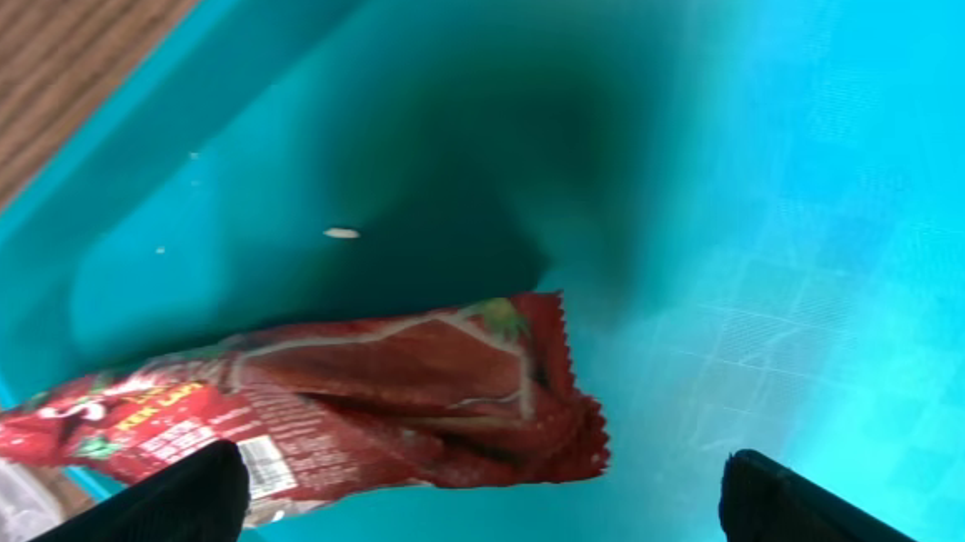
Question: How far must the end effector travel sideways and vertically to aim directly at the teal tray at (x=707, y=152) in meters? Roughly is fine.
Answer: 0.05 right, 0.05 up

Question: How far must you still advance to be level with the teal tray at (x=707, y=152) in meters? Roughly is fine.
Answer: 0.04

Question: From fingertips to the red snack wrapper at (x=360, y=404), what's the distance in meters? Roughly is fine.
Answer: 0.03

